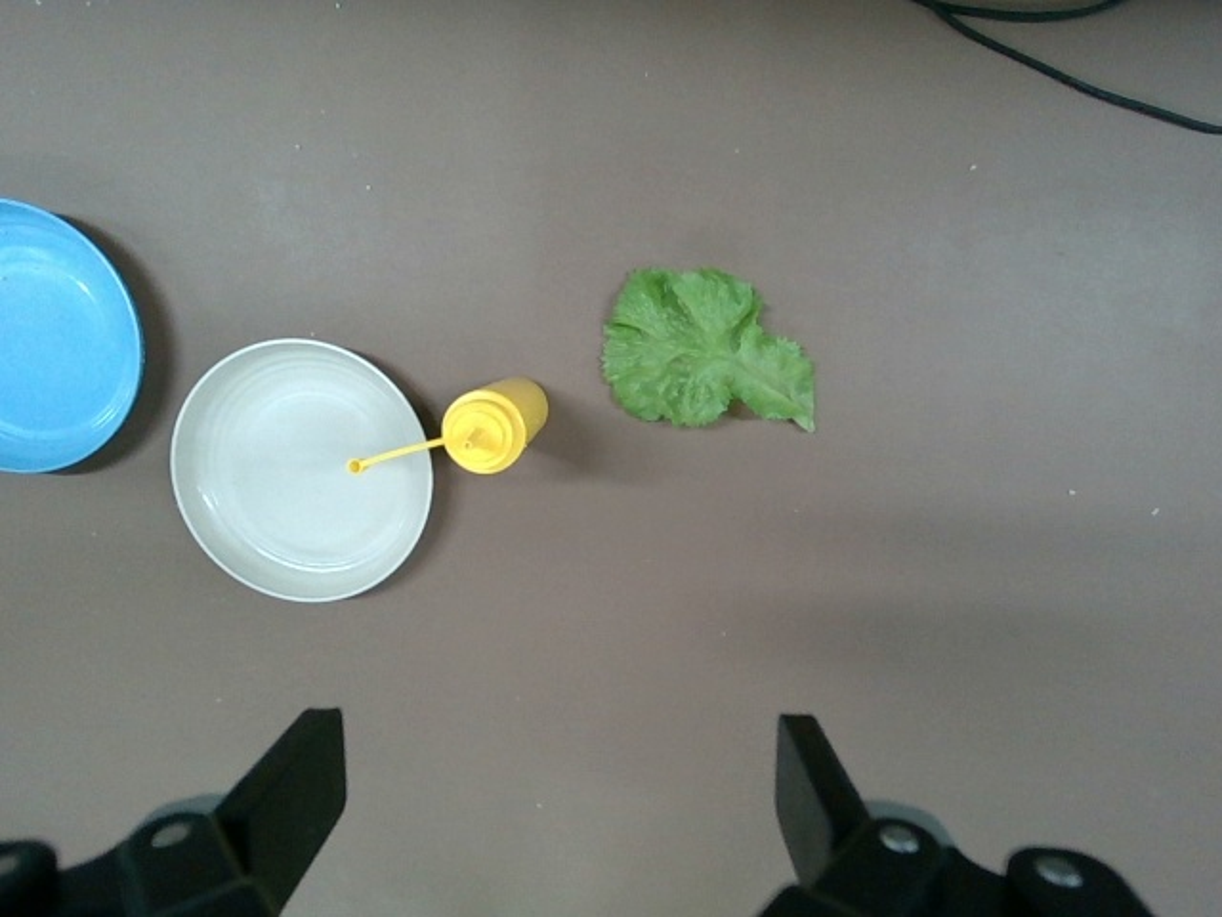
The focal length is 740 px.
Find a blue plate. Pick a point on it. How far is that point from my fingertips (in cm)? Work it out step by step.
Where the fingertips would meet: pixel (567, 730), depth ≈ 16.4 cm
Blue plate: pixel (69, 325), depth ≈ 54.6 cm
Ahead = object depth - fingertip depth = 54.6 - 16.4 = 38.2 cm
Right of the fingertips ≈ -39.6 cm
Down from the fingertips ≈ -16.1 cm
Straight-line distance = sqrt(ahead^2 + right^2 + down^2) = sqrt(38.2^2 + (-39.6)^2 + (-16.1)^2) = 57.3 cm
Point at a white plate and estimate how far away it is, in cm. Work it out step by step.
Location: (273, 421)
Edge pixels: (302, 341), (302, 600)
Apparent size = 600 - 341 = 259 px
Physical size ≈ 19.7 cm
Depth = focal length * physical size / apparent size = 740 * 19.7 / 259 = 56.3 cm
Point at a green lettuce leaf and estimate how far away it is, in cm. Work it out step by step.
Location: (690, 352)
Edge pixels: (604, 343), (803, 352)
Apparent size = sqrt((803 - 604)^2 + (352 - 343)^2) = 199 px
Physical size ≈ 14.4 cm
Depth = focal length * physical size / apparent size = 740 * 14.4 / 199 = 53.5 cm
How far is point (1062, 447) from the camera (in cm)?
54.6
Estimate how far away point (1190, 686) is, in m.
0.573
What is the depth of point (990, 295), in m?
0.530
